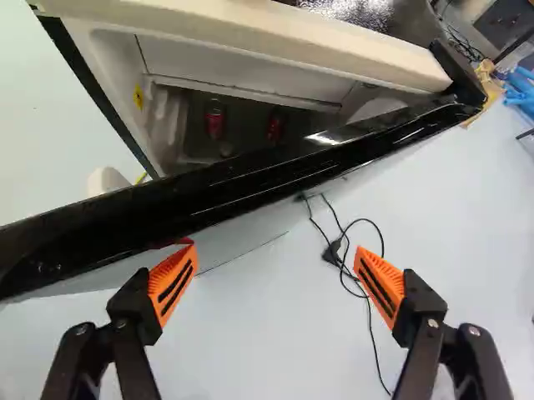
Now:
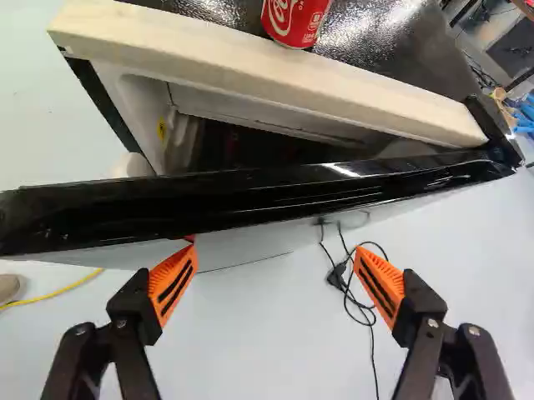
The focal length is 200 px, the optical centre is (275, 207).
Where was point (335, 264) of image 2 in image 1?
[329, 241]
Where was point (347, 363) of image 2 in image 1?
[346, 335]
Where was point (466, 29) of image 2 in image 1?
[453, 3]
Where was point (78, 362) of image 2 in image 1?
on the gripper
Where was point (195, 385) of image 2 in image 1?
[200, 363]
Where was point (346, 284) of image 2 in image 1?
[341, 260]
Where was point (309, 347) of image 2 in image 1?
[309, 322]
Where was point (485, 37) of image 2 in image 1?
[471, 11]
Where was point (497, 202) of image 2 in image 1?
[488, 174]
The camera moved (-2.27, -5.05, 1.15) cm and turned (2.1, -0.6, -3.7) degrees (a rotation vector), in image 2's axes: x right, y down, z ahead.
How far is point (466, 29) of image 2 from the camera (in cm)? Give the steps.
In image 1: (453, 3)
Lens distortion: too large to triangulate
Estimated depth ~ 213.9 cm
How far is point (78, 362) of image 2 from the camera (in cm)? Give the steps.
In image 1: it moves with the camera, so can't triangulate
Estimated depth ~ 8.4 cm
